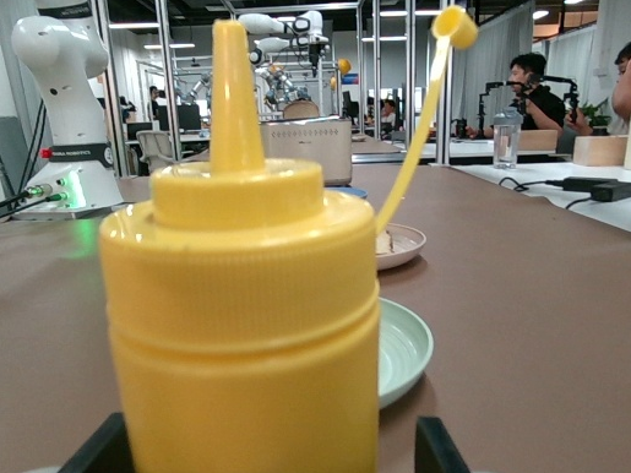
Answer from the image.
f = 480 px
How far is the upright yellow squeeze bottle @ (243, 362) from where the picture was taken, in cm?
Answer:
around 8.2 centimeters
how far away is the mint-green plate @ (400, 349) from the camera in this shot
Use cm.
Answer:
around 35.7 centimeters
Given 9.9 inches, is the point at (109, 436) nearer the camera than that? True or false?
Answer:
true
